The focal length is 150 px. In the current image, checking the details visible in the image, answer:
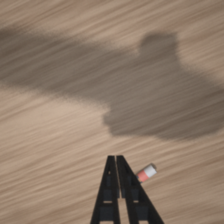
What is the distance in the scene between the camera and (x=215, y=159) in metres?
0.24

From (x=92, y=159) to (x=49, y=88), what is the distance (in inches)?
5.10

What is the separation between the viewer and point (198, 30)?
0.677ft

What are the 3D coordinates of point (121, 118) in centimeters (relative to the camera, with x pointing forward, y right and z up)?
(22.6, 1.4, -1.0)

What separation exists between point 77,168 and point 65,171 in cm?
2.0

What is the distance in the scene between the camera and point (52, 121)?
0.22 meters

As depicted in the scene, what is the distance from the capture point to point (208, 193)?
25.4cm

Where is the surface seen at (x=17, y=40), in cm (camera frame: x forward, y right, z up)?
(20.0, -13.4, 10.1)

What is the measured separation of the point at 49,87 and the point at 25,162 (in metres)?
0.13

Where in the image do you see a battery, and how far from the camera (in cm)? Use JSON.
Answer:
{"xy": [146, 173], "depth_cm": 23.0}

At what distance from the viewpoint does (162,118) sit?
0.23 meters

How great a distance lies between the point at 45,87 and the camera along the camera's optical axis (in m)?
0.21

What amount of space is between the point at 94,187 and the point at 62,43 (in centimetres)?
23.1

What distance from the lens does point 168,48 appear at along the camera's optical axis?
0.687 feet

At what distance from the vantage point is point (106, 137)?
231 mm
